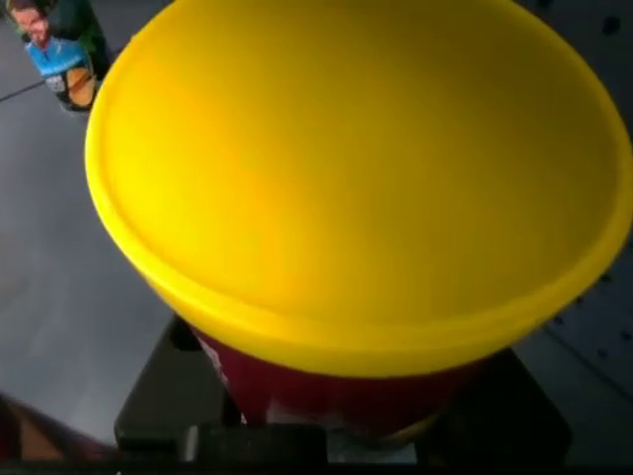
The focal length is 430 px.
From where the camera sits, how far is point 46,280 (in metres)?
0.279

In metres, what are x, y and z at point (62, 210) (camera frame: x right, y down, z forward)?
(-0.197, -0.021, 0.318)

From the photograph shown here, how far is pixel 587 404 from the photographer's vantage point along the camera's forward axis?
0.229 metres

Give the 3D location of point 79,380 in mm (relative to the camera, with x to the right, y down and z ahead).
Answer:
(-137, 83, 238)

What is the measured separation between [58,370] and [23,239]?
0.117 metres

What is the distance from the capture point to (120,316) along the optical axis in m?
0.262

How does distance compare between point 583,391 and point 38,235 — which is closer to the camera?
point 583,391

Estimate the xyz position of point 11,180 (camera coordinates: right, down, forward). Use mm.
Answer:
(-256, -48, 339)

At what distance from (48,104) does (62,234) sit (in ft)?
0.583

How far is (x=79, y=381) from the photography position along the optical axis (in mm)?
238

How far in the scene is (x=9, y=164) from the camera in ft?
1.149

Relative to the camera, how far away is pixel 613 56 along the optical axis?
0.162m

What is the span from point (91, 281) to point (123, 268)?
0.87 inches

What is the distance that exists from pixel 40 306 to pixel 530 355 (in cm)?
29.7

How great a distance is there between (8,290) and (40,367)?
6.8 cm

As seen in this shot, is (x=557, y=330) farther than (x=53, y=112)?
No

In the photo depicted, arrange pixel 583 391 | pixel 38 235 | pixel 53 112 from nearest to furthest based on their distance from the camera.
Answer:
pixel 583 391 < pixel 38 235 < pixel 53 112

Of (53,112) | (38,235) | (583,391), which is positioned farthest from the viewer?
(53,112)

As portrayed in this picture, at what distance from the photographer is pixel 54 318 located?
0.859ft

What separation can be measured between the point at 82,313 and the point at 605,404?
298 millimetres

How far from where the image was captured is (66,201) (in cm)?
32.3

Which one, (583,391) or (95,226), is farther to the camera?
(95,226)

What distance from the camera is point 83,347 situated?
250 mm
